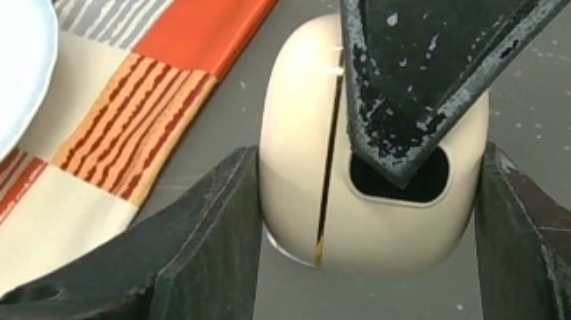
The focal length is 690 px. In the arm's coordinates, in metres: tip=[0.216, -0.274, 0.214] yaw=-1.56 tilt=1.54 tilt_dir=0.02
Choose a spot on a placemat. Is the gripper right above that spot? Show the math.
Placemat: at (155, 28)
Spot straight below the gripper: (368, 165)
Offset right in the picture ≈ -0.213 m
Offset up in the picture ≈ 0.248 m
Picture right, in the arm's axes = (cos(yaw), sin(yaw)) = (cos(-1.56), sin(-1.56)) = (0.011, -1.000)
Picture up, in the arm's axes = (-sin(yaw), cos(yaw)) = (1.000, 0.011)
Move = offset right · picture right + offset up · picture up = -0.213 · (0.011, -1.000) + 0.248 · (1.000, 0.011) = (0.246, 0.216) m
New position = tip + move = (0.216, -0.274) + (0.246, 0.216) = (0.462, -0.058) m
Distance to move = √(0.246² + 0.216²) = 0.327 m
Lined up (within 0.02 m)? 0.327 ≥ 0.02, so no
